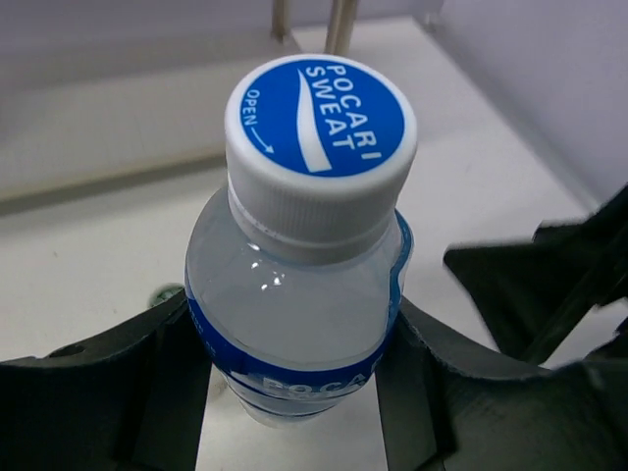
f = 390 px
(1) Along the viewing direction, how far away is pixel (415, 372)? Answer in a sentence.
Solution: Pixel (415, 372) appears at a camera distance of 8.0 cm.
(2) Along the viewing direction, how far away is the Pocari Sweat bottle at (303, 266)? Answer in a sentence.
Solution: The Pocari Sweat bottle at (303, 266) appears at a camera distance of 7.4 cm.
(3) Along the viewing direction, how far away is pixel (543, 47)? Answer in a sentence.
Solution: Pixel (543, 47) appears at a camera distance of 59.9 cm.
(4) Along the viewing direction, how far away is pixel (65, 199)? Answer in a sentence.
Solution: Pixel (65, 199) appears at a camera distance of 42.8 cm.
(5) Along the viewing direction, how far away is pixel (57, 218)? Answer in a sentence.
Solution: Pixel (57, 218) appears at a camera distance of 41.5 cm.
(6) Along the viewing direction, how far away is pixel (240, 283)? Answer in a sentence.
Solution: Pixel (240, 283) appears at a camera distance of 8.1 cm.
